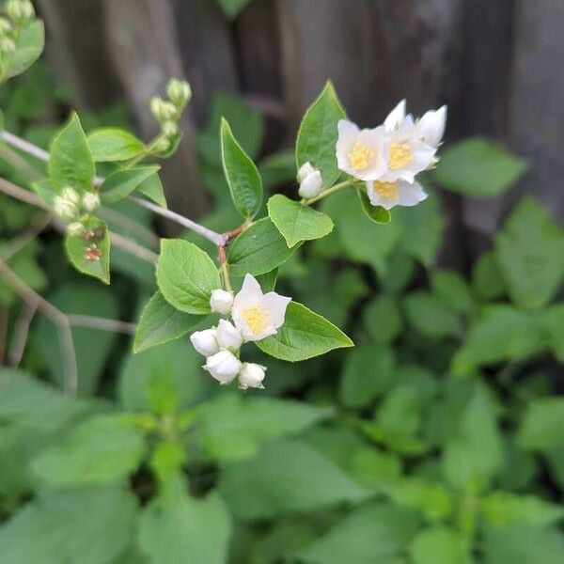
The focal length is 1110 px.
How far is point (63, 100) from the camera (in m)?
0.869
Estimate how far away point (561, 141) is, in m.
0.752
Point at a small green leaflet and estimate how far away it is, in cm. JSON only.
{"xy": [321, 134], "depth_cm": 46.2}
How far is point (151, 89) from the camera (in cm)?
76.8
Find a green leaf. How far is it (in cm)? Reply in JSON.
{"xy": [286, 481], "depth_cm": 69.1}
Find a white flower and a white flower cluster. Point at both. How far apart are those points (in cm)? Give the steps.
White flower: at (404, 148), depth ≈ 45.5 cm
White flower cluster: at (384, 156), depth ≈ 44.0 cm
Offset across the image ≈ 1.1 cm
Depth offset = 45.5 - 44.0 = 1.5 cm
Distance = √(offset across the image² + depth offset²) = √(1.1² + 1.5²) = 1.9 cm
